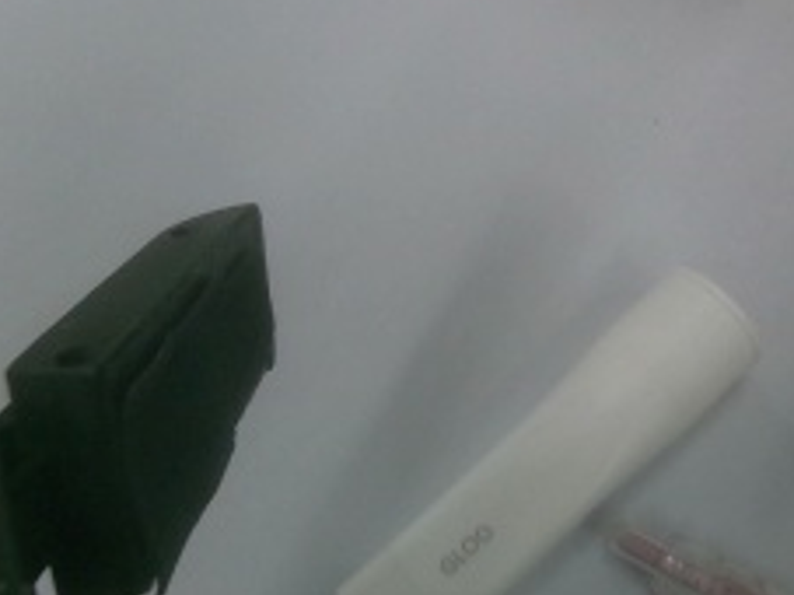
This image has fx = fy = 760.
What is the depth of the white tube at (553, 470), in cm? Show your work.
Actual size ≈ 2.2 cm
Opposite edges: (516, 431), (593, 512)
Size in the image = √((593 − 516)² + (512 − 431)²) = 112 px
Distance from the camera = focal length × actual size / size in the image = 760 × 2.2 / 112 = 14.9 cm
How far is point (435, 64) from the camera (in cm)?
18.9
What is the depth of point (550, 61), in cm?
19.1
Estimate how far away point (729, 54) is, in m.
0.19
